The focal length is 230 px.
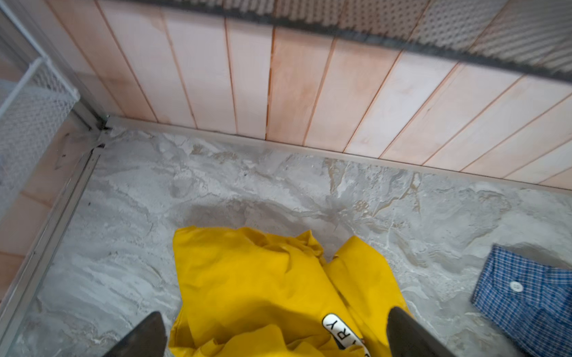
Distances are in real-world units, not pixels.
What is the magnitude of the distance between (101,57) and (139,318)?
1.015 feet

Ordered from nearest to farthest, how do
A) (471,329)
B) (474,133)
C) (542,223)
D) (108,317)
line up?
(108,317) → (471,329) → (474,133) → (542,223)

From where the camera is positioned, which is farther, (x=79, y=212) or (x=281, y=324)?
(x=79, y=212)

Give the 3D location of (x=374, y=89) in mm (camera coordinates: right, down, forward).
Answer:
(110, -104, 298)

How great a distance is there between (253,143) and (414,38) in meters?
0.24

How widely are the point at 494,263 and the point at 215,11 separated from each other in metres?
0.46

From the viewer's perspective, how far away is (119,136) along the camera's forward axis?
13.68 inches

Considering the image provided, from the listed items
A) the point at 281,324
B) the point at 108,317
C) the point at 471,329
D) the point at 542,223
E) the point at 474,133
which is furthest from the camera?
the point at 542,223

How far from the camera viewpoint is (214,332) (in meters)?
0.22

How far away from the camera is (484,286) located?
315 millimetres

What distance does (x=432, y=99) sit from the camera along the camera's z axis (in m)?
0.30

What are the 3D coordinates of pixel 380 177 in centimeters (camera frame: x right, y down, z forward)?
(14.8, -0.1, 37.1)

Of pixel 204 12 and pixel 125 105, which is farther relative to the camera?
pixel 125 105

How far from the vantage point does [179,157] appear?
1.128 feet

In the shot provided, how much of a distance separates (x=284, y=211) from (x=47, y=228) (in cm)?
33.7

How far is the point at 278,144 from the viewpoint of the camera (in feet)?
1.27

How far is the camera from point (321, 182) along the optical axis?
0.35 metres

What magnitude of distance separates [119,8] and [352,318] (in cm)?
39.0

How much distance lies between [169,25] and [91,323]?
327mm

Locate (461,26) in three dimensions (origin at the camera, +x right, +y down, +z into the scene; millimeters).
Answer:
(167, -135, 235)

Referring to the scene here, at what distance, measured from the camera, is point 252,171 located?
0.35 metres

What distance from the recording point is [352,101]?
317 millimetres

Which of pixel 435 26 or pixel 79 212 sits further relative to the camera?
pixel 79 212
